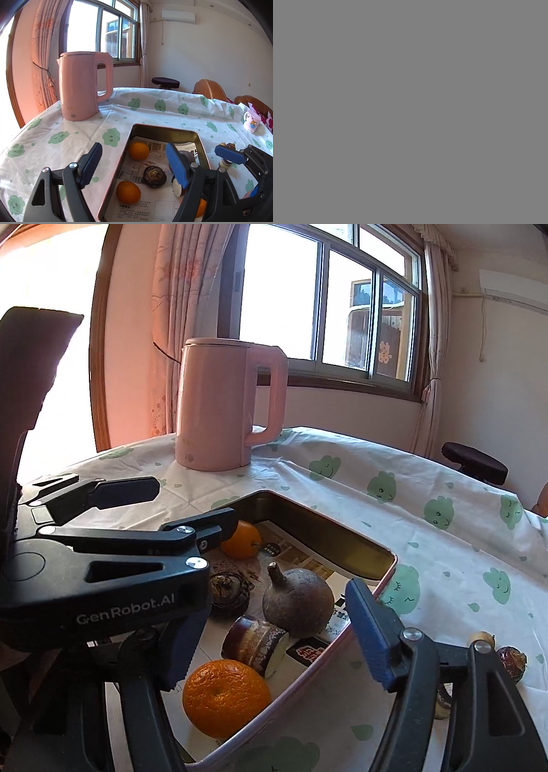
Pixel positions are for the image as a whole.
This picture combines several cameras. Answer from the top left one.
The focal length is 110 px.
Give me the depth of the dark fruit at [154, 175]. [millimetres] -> 139 mm
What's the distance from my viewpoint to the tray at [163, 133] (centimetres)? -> 22.3 cm
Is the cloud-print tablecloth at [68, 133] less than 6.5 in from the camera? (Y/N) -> N
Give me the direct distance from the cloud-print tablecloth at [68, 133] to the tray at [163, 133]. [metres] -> 0.249 m
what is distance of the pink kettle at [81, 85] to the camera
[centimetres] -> 27.1 cm
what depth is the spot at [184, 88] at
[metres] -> 2.234 m
